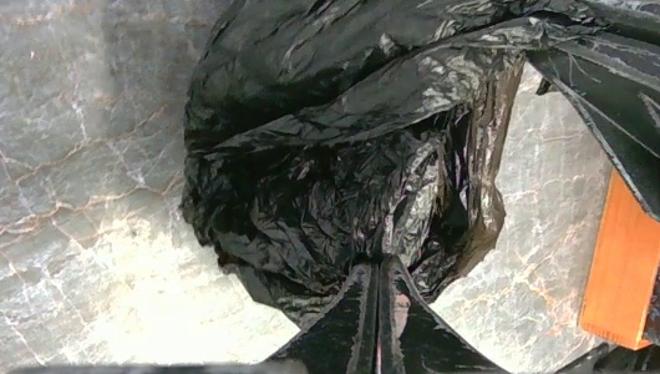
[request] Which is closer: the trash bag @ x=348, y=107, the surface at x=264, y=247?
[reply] the trash bag @ x=348, y=107
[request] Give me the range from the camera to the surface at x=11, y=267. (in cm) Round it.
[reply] 18 centimetres
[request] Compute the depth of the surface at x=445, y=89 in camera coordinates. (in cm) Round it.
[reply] 13 centimetres
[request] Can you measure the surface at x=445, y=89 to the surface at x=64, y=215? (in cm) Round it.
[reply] 13 centimetres
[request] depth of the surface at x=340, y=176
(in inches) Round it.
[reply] 6 inches
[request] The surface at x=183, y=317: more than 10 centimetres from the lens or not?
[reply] yes
